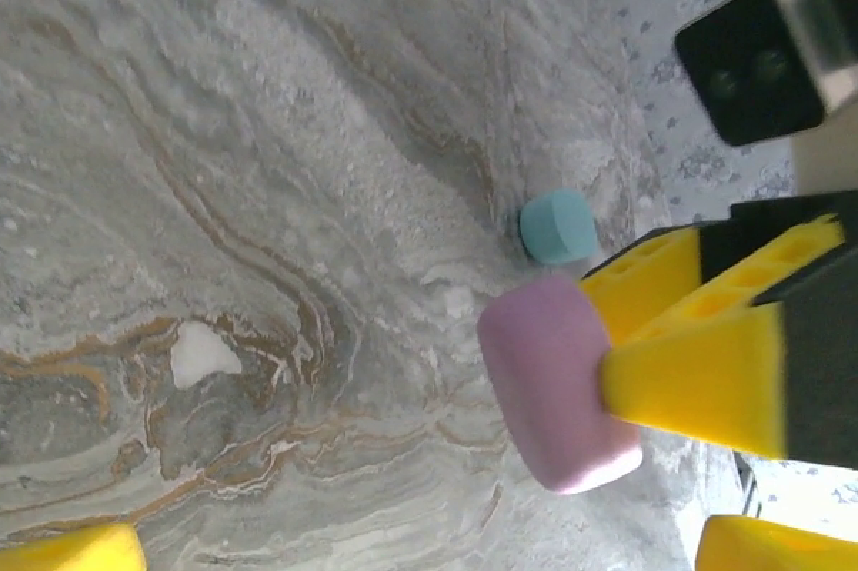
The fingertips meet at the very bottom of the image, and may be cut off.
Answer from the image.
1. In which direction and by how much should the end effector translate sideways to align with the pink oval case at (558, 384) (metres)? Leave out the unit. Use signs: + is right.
+0.034
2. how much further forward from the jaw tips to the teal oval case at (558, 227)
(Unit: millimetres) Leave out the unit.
234
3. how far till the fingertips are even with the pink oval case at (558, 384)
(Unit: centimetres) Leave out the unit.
4.8
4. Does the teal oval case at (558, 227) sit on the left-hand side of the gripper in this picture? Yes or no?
No.
